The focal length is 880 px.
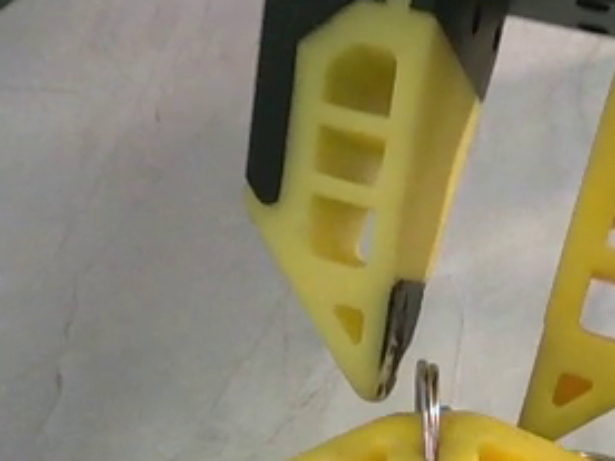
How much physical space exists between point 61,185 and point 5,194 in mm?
24

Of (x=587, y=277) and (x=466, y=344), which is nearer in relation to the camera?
(x=587, y=277)

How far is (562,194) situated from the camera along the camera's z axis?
0.363 metres

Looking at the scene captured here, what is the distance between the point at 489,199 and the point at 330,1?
0.255 m

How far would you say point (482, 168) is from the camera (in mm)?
379

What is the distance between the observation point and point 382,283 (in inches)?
5.19

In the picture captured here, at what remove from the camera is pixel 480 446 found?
3.28 inches

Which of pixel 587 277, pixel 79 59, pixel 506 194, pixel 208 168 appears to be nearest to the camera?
pixel 587 277

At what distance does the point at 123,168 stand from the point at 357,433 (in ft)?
1.093

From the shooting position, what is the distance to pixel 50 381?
0.340 meters

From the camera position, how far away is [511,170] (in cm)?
37.6

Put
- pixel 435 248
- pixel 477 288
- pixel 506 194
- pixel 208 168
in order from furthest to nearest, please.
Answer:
pixel 208 168
pixel 506 194
pixel 477 288
pixel 435 248

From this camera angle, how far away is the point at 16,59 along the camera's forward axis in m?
0.464

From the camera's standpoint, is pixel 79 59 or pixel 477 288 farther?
pixel 79 59

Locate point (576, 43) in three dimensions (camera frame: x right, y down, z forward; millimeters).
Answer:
(135, -94, 423)

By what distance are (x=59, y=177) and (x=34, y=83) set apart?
0.232 feet

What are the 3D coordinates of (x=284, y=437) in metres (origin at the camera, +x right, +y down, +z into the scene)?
(-0.007, 0.070, 0.313)

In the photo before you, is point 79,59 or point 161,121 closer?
point 161,121

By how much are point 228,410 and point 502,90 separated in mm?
196

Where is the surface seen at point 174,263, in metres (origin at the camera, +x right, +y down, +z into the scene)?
(-0.052, 0.013, 0.367)

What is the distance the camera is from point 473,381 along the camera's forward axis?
316mm

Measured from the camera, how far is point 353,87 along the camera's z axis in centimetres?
13.2

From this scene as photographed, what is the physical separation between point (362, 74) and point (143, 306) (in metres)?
0.242
